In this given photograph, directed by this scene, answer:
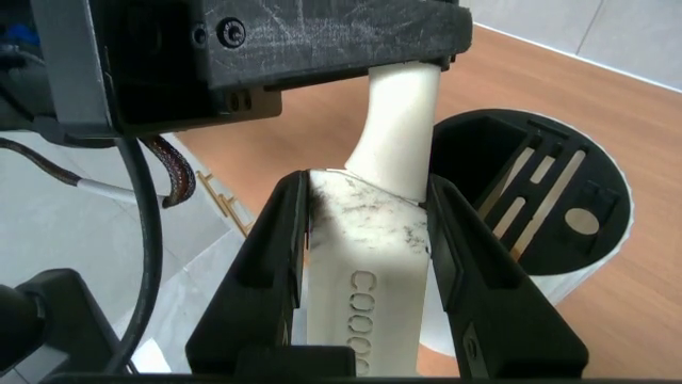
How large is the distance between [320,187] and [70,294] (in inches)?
18.49

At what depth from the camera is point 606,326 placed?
36.4 centimetres

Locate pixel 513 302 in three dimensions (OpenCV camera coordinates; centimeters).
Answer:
(3.9, 2.5, 7.8)

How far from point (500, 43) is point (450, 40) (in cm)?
70.0

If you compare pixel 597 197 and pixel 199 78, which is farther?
pixel 597 197

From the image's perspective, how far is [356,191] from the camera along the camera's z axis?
12.2cm

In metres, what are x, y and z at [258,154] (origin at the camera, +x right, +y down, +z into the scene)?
(-0.133, -0.060, 0.584)

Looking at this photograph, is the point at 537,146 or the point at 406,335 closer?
the point at 406,335

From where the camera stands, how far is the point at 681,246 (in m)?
0.406

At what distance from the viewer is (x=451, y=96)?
0.610 m

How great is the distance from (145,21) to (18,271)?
1165mm

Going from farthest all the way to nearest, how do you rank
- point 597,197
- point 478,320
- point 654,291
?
1. point 654,291
2. point 597,197
3. point 478,320

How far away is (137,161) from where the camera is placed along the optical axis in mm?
120

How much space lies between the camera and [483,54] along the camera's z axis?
2.207 feet

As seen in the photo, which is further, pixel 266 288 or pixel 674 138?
pixel 674 138

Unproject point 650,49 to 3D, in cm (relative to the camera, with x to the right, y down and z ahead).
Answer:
(48.9, -22.0, 54.5)

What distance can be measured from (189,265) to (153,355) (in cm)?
33.0

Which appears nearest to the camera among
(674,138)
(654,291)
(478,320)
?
(478,320)

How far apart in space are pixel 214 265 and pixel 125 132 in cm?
139.8

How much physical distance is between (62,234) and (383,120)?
1132mm

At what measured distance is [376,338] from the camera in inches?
5.01

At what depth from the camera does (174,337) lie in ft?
4.097

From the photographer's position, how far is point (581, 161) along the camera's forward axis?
0.811 ft
